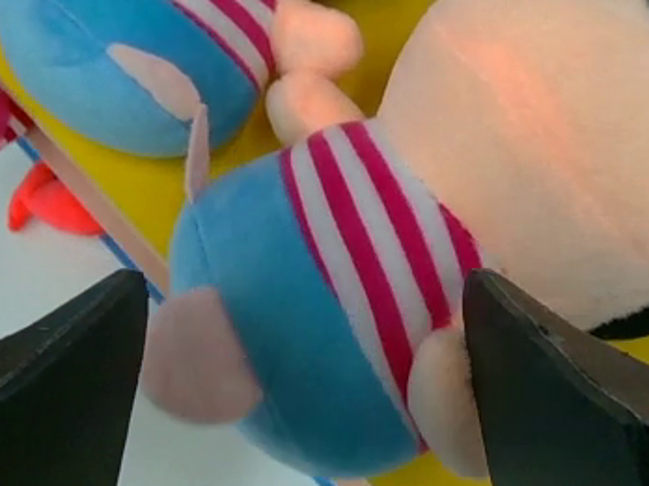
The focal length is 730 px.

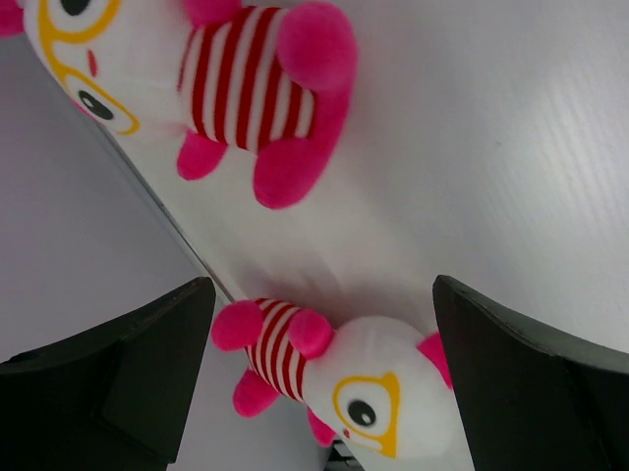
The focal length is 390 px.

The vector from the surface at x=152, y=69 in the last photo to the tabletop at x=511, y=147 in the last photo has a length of 197 mm.
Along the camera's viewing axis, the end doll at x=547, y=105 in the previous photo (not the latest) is 153 mm out.
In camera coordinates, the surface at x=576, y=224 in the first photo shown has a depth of 152 mm.
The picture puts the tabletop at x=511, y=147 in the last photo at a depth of 216 mm.
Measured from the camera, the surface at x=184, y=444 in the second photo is 366 mm away.
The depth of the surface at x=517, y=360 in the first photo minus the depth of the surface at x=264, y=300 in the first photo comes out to -47 mm.
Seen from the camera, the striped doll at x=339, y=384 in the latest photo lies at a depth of 259 mm.
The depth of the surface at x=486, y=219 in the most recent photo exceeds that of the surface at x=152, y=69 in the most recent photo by 52 mm.
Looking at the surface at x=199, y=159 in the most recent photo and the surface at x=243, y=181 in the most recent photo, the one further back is the surface at x=243, y=181 in the most recent photo.
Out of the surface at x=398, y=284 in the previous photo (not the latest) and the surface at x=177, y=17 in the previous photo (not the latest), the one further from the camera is the surface at x=177, y=17 in the previous photo (not the latest).
